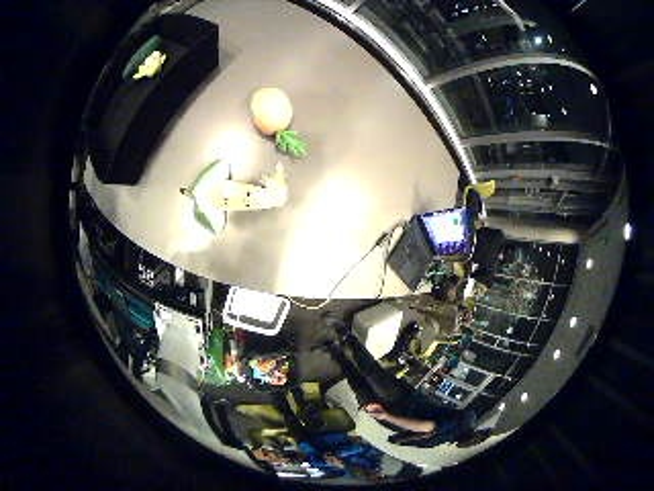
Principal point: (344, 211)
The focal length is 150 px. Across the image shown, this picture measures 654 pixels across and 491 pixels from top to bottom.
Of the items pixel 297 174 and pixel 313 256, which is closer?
pixel 297 174

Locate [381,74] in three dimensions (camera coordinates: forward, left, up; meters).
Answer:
(0.526, -0.148, 0.564)

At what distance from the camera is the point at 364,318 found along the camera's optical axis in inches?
49.40

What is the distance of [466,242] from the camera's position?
631 millimetres

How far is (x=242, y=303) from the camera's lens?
0.755m

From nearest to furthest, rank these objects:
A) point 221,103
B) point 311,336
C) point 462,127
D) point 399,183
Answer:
1. point 221,103
2. point 399,183
3. point 311,336
4. point 462,127

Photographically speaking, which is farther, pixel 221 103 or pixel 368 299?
pixel 368 299

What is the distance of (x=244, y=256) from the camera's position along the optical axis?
0.313m

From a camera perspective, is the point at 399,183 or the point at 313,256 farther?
the point at 399,183

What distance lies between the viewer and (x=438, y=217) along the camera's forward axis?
2.013 ft

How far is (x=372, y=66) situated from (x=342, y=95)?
0.871 ft

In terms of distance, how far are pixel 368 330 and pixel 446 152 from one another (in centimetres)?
153.4

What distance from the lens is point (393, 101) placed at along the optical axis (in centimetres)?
57.2

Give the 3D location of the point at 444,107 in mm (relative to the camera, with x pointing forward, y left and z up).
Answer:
(1789, -1456, 1458)

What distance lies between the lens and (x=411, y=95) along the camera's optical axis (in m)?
1.739

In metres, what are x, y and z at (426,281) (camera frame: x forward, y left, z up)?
(0.817, -0.486, -0.467)

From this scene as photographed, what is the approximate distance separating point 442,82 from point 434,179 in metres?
1.557

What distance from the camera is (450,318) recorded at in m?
1.053

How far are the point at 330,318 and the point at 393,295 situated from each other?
88.1 centimetres

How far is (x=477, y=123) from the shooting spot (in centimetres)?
195.3

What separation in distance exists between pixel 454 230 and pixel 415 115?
0.591m

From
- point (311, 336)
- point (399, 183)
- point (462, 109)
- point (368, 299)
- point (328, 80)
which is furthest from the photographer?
point (462, 109)

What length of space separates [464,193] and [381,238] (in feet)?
6.492
